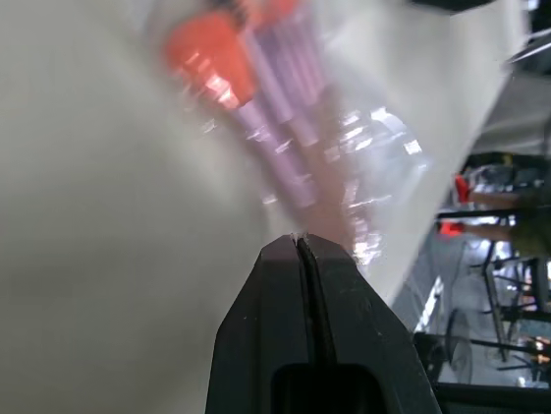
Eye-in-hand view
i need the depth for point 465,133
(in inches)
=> 11.6 inches
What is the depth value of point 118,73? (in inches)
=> 3.6 inches
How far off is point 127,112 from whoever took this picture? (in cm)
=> 9.3 centimetres
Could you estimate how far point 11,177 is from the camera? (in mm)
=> 74 millimetres
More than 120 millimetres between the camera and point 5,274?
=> no
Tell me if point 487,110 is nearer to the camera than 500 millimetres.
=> yes
